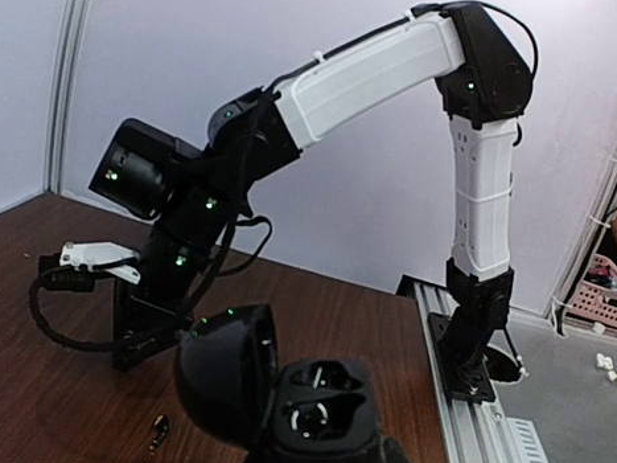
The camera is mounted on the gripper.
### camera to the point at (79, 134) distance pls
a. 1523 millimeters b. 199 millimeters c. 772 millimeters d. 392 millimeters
c. 772 millimeters

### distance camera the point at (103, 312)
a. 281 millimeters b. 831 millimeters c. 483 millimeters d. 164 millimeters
c. 483 millimeters

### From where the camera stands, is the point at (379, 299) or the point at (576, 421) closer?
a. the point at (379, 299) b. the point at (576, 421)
b. the point at (576, 421)

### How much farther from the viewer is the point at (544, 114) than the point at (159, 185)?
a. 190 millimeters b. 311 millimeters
b. 311 millimeters

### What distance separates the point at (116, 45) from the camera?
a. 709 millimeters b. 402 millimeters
a. 709 millimeters

